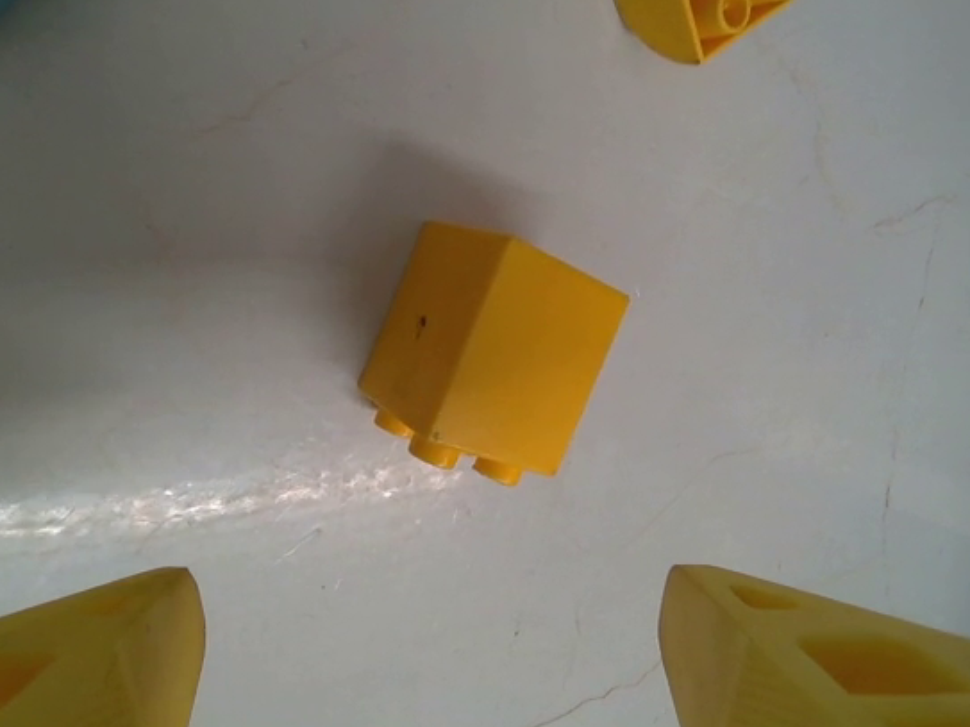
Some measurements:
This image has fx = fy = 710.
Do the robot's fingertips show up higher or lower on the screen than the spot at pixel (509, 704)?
higher
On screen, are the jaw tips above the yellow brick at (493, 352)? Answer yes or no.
no
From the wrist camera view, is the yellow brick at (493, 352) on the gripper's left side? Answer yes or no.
no
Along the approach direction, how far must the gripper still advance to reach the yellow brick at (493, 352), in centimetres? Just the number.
4.1
